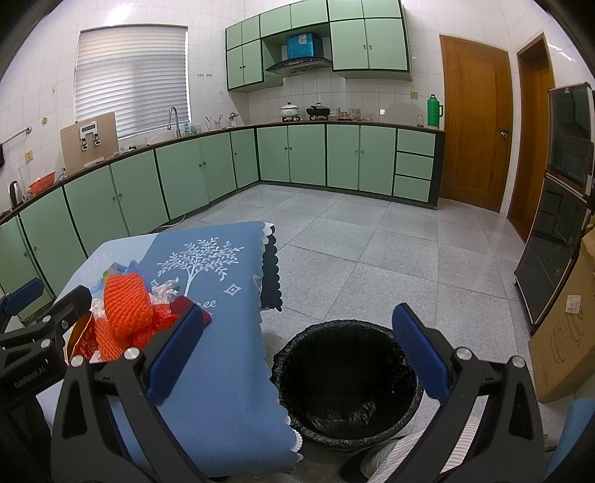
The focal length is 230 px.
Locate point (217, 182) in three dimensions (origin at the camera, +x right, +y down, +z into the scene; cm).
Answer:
(-86.3, -63.6, 224.1)

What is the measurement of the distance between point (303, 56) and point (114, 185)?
2356 mm

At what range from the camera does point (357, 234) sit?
158.2 cm

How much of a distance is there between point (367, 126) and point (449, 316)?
1.779 meters

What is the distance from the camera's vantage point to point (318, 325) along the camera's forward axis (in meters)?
0.567

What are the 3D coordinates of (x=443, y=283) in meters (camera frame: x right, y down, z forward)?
(0.792, 0.221, 1.062)

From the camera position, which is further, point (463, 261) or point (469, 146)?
point (469, 146)

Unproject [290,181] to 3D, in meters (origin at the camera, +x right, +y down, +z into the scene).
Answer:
(-0.101, -0.730, 2.630)

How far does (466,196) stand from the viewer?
2.086m

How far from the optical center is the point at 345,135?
2044 mm

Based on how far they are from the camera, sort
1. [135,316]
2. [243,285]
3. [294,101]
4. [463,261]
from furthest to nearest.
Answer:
[294,101]
[463,261]
[243,285]
[135,316]

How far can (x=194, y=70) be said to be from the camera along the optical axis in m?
1.961

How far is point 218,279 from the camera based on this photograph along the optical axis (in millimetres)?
413

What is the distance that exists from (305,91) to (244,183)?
1445 millimetres

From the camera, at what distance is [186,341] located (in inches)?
3.48

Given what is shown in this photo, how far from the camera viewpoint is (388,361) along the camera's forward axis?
19.48 inches

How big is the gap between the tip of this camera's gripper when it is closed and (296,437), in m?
0.190

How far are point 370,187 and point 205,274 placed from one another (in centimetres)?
206.7

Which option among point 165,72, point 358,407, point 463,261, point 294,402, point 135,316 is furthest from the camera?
point 165,72

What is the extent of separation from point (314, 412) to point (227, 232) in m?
0.581

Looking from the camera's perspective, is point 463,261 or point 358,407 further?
point 463,261

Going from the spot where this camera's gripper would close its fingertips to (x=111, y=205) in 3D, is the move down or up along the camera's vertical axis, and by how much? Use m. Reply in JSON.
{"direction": "up", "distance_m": 0.332}

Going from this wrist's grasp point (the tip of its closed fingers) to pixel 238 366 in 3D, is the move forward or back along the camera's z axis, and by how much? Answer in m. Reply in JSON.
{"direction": "forward", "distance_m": 0.125}

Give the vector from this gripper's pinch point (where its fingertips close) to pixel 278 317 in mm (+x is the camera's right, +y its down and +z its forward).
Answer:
(-93, 292, 844)

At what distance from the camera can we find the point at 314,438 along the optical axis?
0.309 metres

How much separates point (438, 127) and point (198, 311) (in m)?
2.322

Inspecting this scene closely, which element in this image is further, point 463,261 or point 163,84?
point 163,84
